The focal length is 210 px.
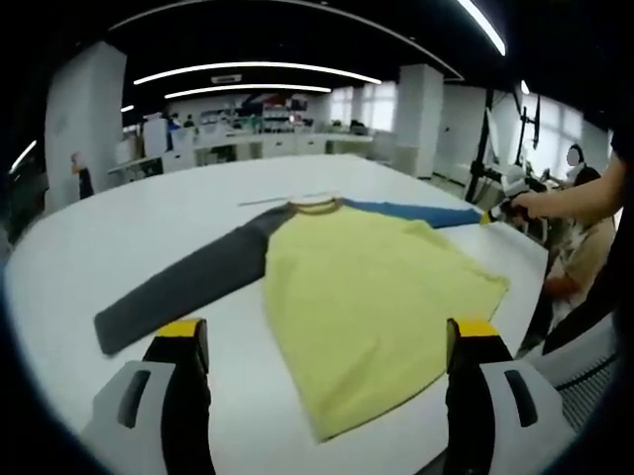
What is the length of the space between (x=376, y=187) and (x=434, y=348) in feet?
1.862

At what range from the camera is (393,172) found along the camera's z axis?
0.907 m

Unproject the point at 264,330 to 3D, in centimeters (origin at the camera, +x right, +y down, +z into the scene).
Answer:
(-6.6, 10.5, 20.3)

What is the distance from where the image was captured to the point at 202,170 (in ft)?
2.619

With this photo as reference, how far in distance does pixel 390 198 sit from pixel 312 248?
356 millimetres

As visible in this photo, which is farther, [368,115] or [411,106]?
[368,115]

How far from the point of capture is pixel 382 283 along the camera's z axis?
27.8 centimetres

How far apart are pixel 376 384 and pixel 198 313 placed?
0.211 meters

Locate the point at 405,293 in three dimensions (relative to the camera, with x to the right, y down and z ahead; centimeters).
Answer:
(10.9, 8.3, 26.3)

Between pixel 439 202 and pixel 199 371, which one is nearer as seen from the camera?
pixel 199 371

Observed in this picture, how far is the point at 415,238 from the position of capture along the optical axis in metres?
0.388

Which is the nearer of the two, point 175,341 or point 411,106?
point 175,341

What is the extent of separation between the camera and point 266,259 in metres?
0.288

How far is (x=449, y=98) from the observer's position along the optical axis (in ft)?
12.191

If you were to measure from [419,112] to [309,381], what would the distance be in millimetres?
4766

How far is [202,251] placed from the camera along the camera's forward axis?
30.6 centimetres

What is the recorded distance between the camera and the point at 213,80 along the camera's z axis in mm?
4428
